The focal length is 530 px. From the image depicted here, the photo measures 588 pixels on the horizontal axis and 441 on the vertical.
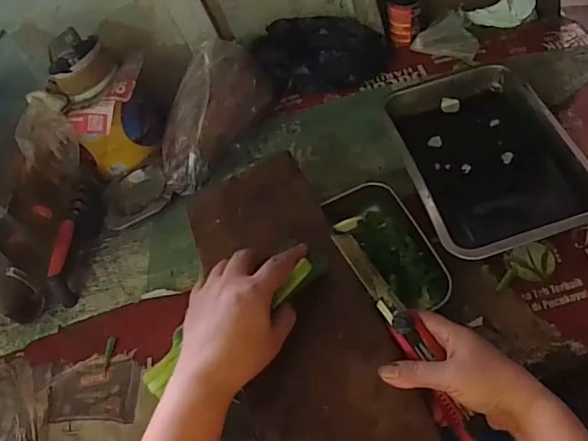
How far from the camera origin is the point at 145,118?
852 mm

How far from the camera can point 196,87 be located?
0.77 meters

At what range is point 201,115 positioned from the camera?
75.7 cm

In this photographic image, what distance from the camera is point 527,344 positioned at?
0.49m

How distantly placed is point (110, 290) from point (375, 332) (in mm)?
418

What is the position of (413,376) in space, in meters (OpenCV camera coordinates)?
(0.101, 0.131, 0.426)

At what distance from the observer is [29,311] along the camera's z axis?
2.379 ft

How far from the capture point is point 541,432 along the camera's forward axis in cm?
35.9

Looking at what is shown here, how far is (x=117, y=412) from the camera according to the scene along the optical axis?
0.60 m

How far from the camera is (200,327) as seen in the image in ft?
1.45

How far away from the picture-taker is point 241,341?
16.78 inches

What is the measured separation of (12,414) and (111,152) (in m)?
0.43

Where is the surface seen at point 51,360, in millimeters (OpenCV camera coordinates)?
(-352, 189, 683)

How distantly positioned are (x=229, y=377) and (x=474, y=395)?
20.3 cm

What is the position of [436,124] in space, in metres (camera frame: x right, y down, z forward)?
(0.199, -0.139, 0.721)
